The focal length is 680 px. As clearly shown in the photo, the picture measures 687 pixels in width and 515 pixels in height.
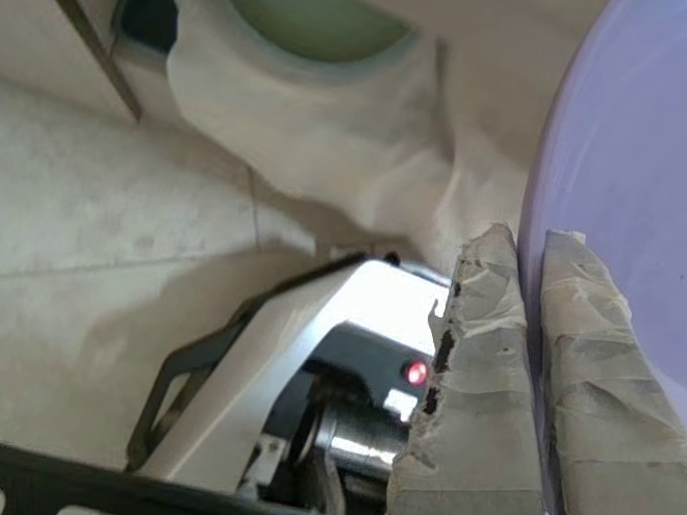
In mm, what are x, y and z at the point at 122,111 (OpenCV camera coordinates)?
(-271, -183, 936)

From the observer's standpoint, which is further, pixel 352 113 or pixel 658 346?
pixel 352 113

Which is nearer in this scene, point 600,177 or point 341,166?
point 600,177

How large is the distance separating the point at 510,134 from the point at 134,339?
676mm

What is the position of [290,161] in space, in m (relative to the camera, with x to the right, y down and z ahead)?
(-0.048, -0.094, 0.702)

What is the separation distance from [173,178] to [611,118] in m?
0.966

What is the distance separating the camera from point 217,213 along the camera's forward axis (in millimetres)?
1079

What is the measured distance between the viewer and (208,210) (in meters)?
1.077

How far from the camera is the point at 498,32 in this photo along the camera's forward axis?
255 mm

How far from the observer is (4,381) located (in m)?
1.054

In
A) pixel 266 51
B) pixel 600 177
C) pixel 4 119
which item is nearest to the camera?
pixel 600 177

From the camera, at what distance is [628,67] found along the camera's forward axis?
152mm

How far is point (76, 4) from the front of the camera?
527mm

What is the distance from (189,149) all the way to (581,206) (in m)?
0.965

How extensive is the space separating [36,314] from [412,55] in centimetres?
70.4

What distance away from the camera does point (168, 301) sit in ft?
3.540

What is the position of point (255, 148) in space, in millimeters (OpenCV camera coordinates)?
(-80, -105, 692)

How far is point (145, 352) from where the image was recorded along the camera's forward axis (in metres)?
1.079

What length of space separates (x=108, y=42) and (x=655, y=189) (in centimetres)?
54.3

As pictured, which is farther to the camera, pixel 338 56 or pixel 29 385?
pixel 29 385

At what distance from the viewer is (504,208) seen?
0.700 metres

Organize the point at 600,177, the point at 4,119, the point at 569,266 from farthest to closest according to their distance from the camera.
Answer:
the point at 4,119
the point at 600,177
the point at 569,266

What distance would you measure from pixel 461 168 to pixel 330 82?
5.65 inches
